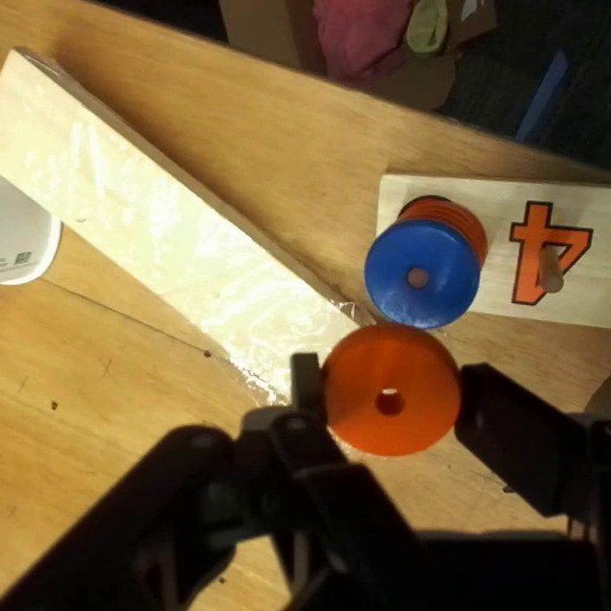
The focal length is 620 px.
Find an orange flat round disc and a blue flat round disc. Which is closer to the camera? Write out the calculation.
Orange flat round disc: pixel (395, 368), depth ≈ 15.4 cm
Blue flat round disc: pixel (422, 248), depth ≈ 20.1 cm
Comparison: 15.4 < 20.1
Closer: orange flat round disc
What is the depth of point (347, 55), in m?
1.007
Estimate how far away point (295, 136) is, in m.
0.268
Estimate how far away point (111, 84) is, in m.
0.289
